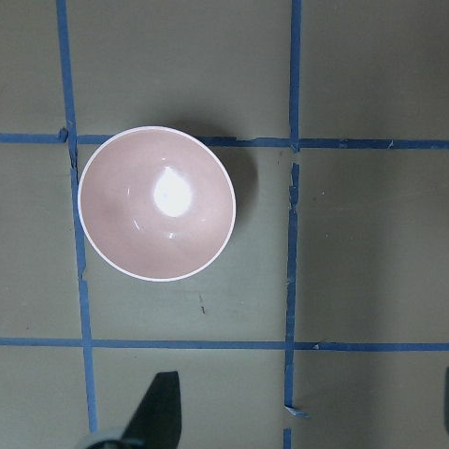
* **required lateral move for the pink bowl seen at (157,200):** Left.
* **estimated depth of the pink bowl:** 47.5 cm.
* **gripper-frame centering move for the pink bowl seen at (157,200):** 14.2 cm to the left and 5.2 cm up.
